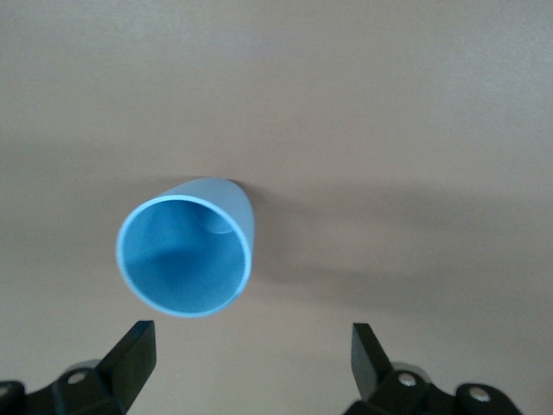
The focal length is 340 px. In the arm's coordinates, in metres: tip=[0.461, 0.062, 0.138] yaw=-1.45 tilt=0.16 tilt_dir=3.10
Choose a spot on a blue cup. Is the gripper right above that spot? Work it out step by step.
Blue cup: at (185, 246)
Going straight down, the gripper lands at: (269, 232)
Error right in the image ≈ -0.064 m
Error up in the image ≈ 0.002 m
Image right, in the arm's axes = (cos(yaw), sin(yaw)) = (cos(-1.45), sin(-1.45)) = (0.121, -0.993)
Image up, in the arm's axes = (-sin(yaw), cos(yaw)) = (0.993, 0.121)
Move = error right · image right + error up · image up = -0.064 · (0.121, -0.993) + 0.002 · (0.993, 0.121) = (-0.006, 0.064) m
Goal = tip + move = (0.461, 0.062) + (-0.006, 0.064) = (0.455, 0.126) m
Distance to move = √((-0.006)² + 0.064²) = 0.064 m
Lined up (within 0.02 m)? 0.064 ≥ 0.02, so no
